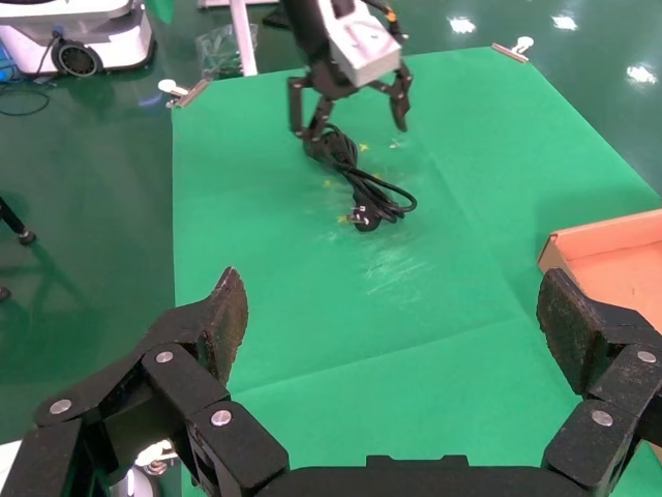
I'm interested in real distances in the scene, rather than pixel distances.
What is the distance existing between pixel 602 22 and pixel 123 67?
2.302m

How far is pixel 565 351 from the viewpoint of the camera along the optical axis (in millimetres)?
124

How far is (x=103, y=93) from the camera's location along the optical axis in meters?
2.119

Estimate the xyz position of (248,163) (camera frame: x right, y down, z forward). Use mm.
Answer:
(-106, -111, 598)

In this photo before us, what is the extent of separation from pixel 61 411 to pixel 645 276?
54.8 cm

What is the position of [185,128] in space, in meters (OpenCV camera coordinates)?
(-0.204, -0.168, 0.651)

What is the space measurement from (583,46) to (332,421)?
220.9cm

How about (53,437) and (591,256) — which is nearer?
(53,437)

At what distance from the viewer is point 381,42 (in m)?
0.414

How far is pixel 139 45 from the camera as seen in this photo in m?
2.163

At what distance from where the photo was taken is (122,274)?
1479 mm

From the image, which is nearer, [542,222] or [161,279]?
[542,222]

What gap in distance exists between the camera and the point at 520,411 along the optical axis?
38.1cm

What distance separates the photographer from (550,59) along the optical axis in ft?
6.248

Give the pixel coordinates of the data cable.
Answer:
[364, 191]

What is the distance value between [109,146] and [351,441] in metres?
1.849

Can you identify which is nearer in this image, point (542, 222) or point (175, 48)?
point (542, 222)

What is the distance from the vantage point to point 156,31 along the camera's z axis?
8.243ft
